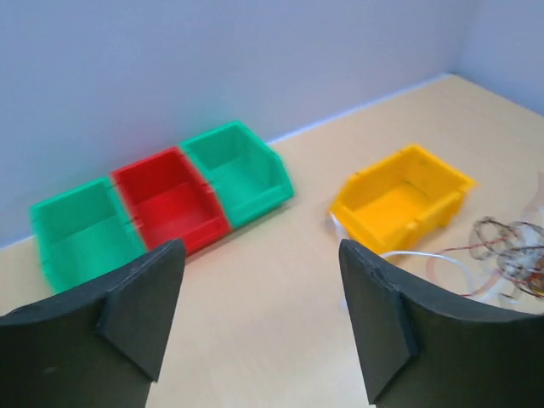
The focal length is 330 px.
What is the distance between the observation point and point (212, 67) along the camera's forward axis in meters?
0.530

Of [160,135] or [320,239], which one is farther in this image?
[160,135]

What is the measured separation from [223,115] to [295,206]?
0.689 feet

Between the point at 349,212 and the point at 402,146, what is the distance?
25.1cm

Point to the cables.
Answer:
(510, 256)

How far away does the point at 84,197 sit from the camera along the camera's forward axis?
1.709 feet

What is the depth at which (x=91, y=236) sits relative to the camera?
541mm

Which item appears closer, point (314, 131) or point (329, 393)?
point (329, 393)

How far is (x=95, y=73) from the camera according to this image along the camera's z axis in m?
0.455

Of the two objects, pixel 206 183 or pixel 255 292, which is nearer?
pixel 255 292

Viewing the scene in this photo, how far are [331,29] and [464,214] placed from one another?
39.1 cm

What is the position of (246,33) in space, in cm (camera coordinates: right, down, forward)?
(-4.3, -27.6, 52.1)

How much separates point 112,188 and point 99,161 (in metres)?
0.068

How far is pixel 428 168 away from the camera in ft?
1.694

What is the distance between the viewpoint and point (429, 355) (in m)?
0.065

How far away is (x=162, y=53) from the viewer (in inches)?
18.95

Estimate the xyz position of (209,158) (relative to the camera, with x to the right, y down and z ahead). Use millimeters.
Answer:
(-120, -93, 615)

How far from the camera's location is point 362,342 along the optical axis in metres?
0.115
